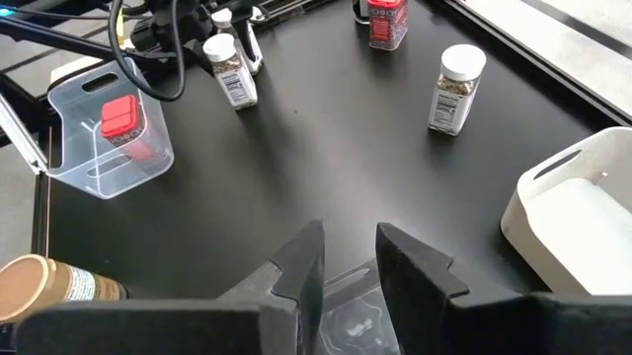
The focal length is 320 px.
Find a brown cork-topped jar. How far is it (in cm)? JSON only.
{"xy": [42, 282], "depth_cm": 28.5}
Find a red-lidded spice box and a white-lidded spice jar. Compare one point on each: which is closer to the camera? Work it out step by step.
Red-lidded spice box: pixel (382, 39), depth ≈ 52.6 cm
White-lidded spice jar: pixel (464, 58), depth ≈ 34.6 cm
Comparison: 34.6 < 52.6
Closer to the camera: white-lidded spice jar
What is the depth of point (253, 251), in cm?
38.9
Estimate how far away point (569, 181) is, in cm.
35.8
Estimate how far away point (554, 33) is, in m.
1.733
